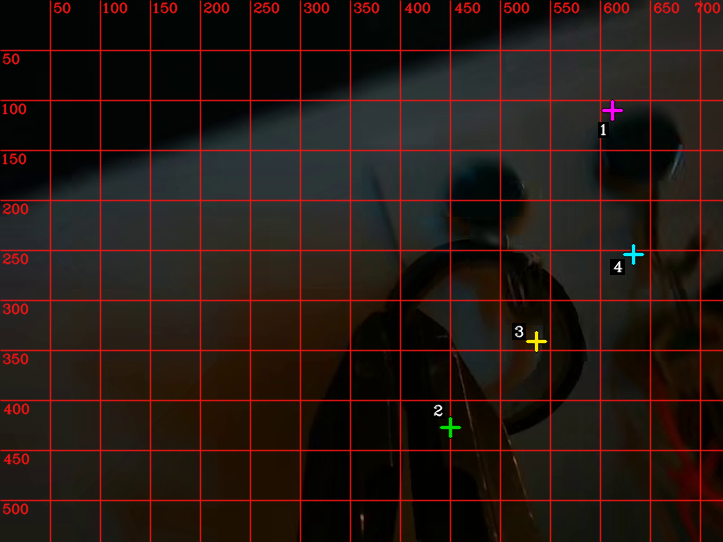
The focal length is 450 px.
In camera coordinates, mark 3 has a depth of 11 centimeters.
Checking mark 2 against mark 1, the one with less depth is mark 2.
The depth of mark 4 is 12 centimeters.
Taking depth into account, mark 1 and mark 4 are 4 centimeters apart.
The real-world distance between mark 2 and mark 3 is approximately 5 centimeters.
